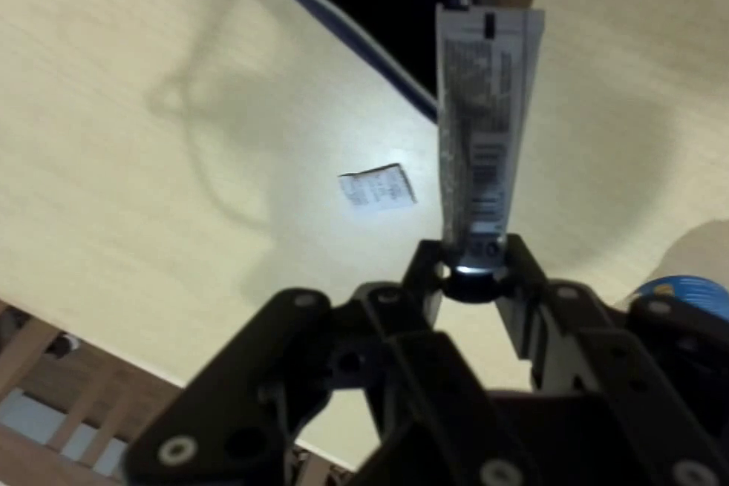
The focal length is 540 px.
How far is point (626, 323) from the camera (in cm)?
12.3
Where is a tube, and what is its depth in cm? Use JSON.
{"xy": [481, 122], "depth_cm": 13.8}
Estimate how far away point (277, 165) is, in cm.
40.3
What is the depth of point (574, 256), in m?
0.39
